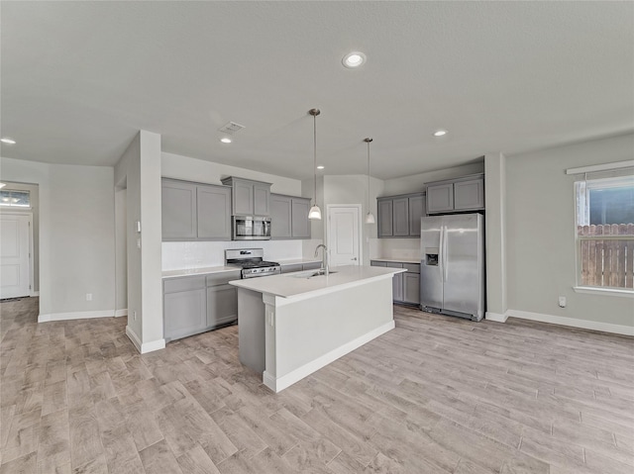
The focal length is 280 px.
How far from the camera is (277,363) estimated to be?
2.49 metres

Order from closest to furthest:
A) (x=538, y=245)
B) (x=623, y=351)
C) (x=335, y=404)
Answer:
(x=335, y=404), (x=623, y=351), (x=538, y=245)

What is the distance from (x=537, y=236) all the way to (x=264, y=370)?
4526mm

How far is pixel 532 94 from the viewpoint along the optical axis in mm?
2527

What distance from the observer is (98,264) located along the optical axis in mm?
4828

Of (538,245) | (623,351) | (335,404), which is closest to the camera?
(335,404)

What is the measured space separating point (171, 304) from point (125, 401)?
1.41 metres

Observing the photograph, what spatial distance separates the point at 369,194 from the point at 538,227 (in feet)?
9.74

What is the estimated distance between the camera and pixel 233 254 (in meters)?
4.91

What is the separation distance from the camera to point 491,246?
176 inches

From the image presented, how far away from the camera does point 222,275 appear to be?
4.15 m

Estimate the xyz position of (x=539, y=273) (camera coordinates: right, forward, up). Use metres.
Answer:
(3.53, 4.37, -0.58)

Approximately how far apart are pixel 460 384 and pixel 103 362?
12.2 feet

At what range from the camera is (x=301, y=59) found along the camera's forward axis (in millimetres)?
1990

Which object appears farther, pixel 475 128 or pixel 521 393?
pixel 475 128

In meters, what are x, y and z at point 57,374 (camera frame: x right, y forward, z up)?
(-2.63, 2.80, -1.40)

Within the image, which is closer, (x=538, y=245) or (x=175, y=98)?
(x=175, y=98)

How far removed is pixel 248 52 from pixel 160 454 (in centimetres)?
273

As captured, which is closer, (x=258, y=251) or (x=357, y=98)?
(x=357, y=98)

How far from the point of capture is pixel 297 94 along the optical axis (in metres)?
2.49

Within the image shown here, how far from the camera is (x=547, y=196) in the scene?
13.9 feet

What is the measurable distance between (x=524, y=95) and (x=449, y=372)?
9.03 ft

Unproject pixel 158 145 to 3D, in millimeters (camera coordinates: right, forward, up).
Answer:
(-1955, 3385, 1121)
